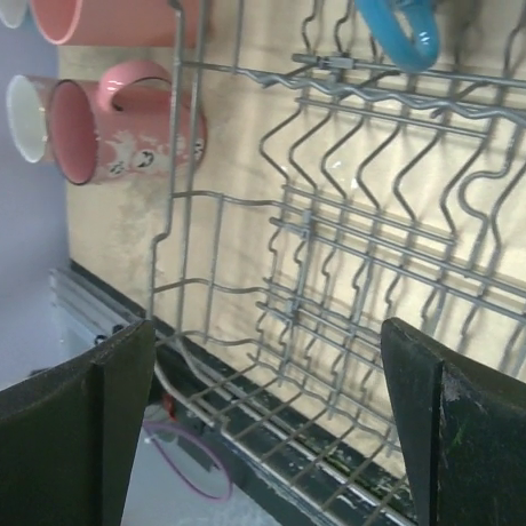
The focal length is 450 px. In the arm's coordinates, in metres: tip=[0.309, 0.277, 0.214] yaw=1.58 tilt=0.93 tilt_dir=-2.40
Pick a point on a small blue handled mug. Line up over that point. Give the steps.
Small blue handled mug: pixel (414, 54)
Spot straight below the gripper: (473, 246)
Offset right in the picture ≈ -0.022 m
Offset up in the picture ≈ 0.110 m
Picture right, in the arm's axes = (cos(yaw), sin(yaw)) = (cos(1.58), sin(1.58)) = (-0.009, 1.000)
Picture up, in the arm's axes = (-sin(yaw), cos(yaw)) = (-1.000, -0.009)
Move = offset right × picture right + offset up × picture up = -0.022 × (-0.009, 1.000) + 0.110 × (-1.000, -0.009) = (-0.110, -0.023) m
Target = tip + move = (0.309, 0.277) + (-0.110, -0.023) = (0.199, 0.254) m
Distance to move = √((-0.110)² + (-0.023)²) = 0.112 m
Lined up to begin with (within 0.02 m)? 0.112 ≥ 0.02, so no
